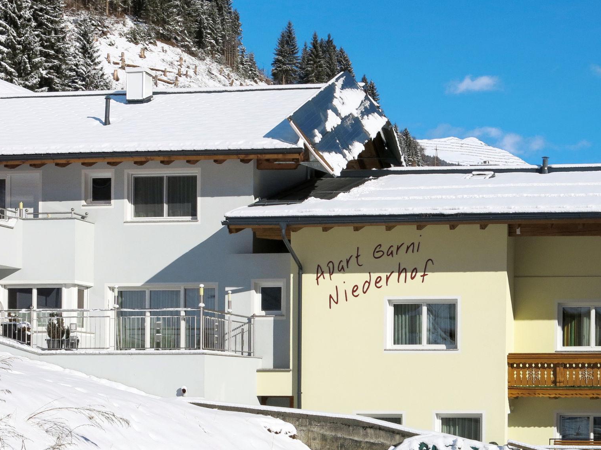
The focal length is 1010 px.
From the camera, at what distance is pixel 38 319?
2343cm

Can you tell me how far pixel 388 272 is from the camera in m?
23.0

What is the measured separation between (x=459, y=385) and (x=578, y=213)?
4600 mm

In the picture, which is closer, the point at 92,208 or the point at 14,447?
the point at 14,447

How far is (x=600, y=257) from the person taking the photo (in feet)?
76.7

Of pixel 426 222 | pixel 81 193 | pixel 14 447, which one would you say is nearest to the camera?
pixel 14 447

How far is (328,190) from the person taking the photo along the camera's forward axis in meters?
25.3

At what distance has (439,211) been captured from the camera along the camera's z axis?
22.0 meters

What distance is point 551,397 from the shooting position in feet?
73.7

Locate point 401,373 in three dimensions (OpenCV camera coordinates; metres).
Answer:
(2.26, 3.33, 22.47)

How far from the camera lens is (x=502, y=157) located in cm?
7558

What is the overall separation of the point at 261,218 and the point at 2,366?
7.45 metres

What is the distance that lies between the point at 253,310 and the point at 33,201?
21.9 ft

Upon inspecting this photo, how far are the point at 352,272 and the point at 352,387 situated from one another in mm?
2617

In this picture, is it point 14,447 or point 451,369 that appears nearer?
point 14,447

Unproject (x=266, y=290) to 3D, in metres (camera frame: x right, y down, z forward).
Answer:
(-0.84, 1.61, 24.60)

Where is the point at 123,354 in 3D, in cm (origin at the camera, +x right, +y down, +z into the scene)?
(-374, 273, 2137)

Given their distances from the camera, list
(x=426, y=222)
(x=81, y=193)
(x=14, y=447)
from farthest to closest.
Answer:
(x=81, y=193)
(x=426, y=222)
(x=14, y=447)

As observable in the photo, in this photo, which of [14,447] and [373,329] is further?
[373,329]

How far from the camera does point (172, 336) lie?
22615 mm

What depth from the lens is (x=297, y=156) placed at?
2404 centimetres

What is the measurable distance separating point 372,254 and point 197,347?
453 cm

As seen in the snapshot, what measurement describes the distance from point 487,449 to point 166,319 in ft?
26.3
